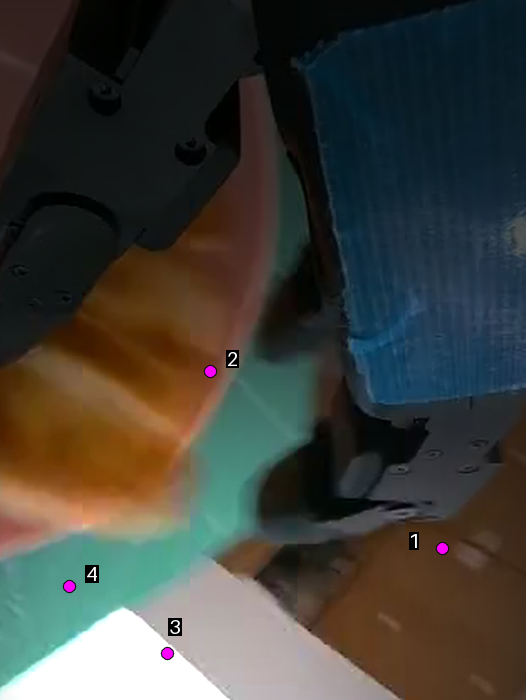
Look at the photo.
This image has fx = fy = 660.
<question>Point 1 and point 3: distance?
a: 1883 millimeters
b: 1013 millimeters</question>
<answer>b</answer>
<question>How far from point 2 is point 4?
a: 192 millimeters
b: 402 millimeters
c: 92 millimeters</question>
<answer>a</answer>
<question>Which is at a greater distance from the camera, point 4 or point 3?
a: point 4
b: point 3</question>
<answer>b</answer>
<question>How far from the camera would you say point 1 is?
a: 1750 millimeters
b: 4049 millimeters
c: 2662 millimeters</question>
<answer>a</answer>
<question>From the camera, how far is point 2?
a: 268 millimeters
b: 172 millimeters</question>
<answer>a</answer>
